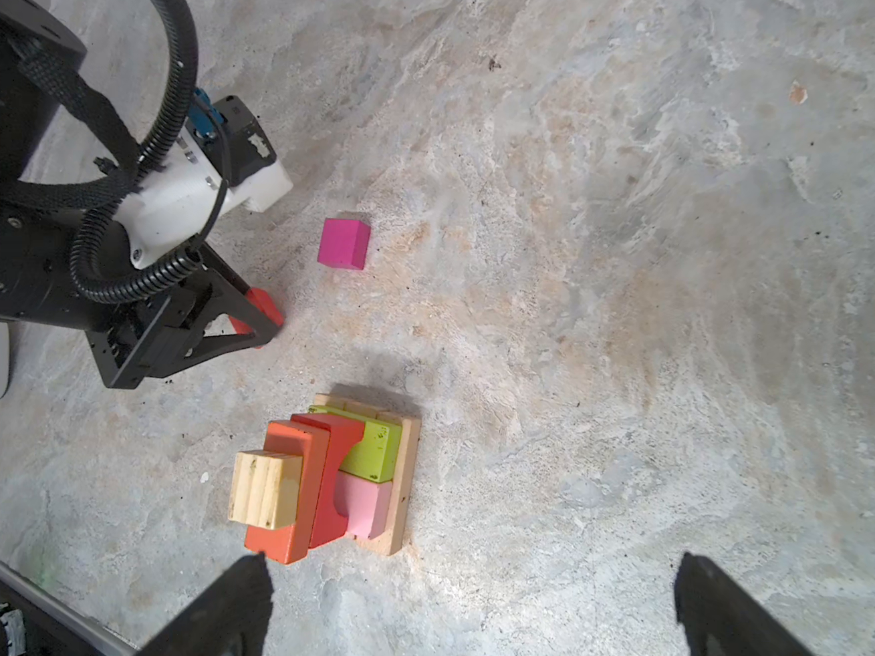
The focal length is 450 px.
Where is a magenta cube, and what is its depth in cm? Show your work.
Pixel: (343, 246)
Edge pixels: (340, 268), (348, 219)
Span in pixels = sqrt((348 - 340)^2 + (268 - 219)^2) = 50 px
True span: about 3.2 cm
Distance from the camera = focal length * true span / span in pixels = 450 * 3.2 / 50 = 28.8 cm
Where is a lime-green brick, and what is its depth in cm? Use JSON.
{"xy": [369, 459], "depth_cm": 25.9}
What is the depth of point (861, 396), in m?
0.206
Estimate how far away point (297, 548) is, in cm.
22.3
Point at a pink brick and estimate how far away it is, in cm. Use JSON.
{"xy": [361, 499], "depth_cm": 25.7}
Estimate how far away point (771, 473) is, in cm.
21.4
